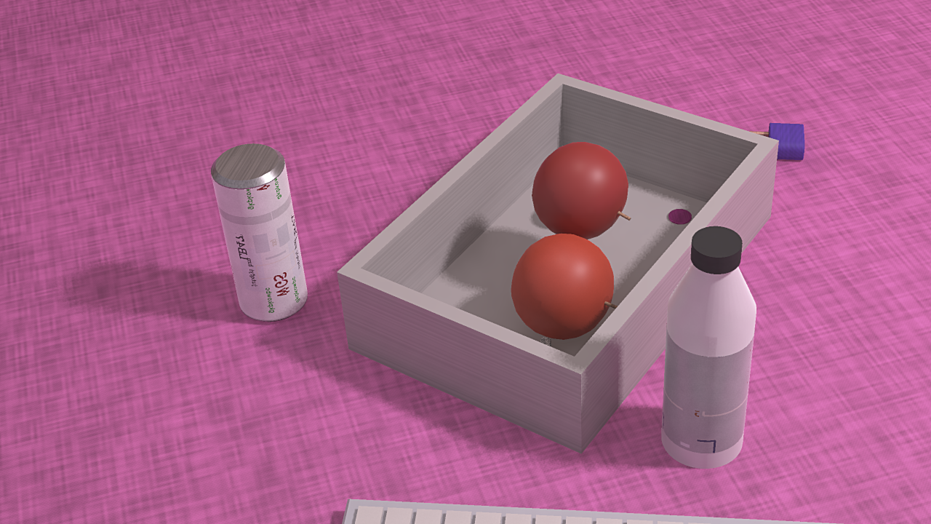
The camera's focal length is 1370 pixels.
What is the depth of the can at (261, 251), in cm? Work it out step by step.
Actual span ≈ 13.9 cm
Edge pixels: (243, 144), (274, 321)
Span in the image = sqrt((274 - 243)^2 + (321 - 144)^2) = 180 px
Depth = focal length * actual span / span in the image = 1370 * 13.9 / 180 = 105.8 cm
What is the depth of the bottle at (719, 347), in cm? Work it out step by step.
Actual span ≈ 5.3 cm
Edge pixels: (666, 344), (752, 350)
Span in the image = sqrt((752 - 666)^2 + (350 - 344)^2) = 86 px
Depth = focal length * actual span / span in the image = 1370 * 5.3 / 86 = 84.4 cm
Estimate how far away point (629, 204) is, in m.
1.130
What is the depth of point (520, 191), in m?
1.144
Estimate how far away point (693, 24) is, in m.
1.351
